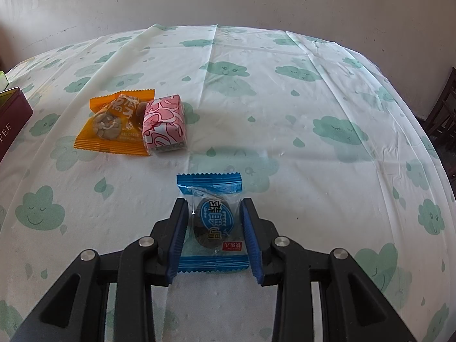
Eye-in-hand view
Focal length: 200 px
Sorting items by how far they are from the camera, farthest first, does the orange packet at (112, 128) come after the blue-wrapped round snack? -> no
Would a line sliding down from the top of the photo reach the blue-wrapped round snack before the pink-and-white wrapped block at (166, 128)? -> no
After the wrist spins the camera half a turn around its viewing axis, where would the blue-wrapped round snack be relative to the orange packet at (112, 128): right or left? -> left
From the camera's view, would pushing the blue-wrapped round snack on its left side make it slide toward the orange packet at (112, 128)? -> no
If you index the photo as a matrix with rows counted from the top, does the pink-and-white wrapped block at (166, 128) sit in a later row than the blue-wrapped round snack? -> no
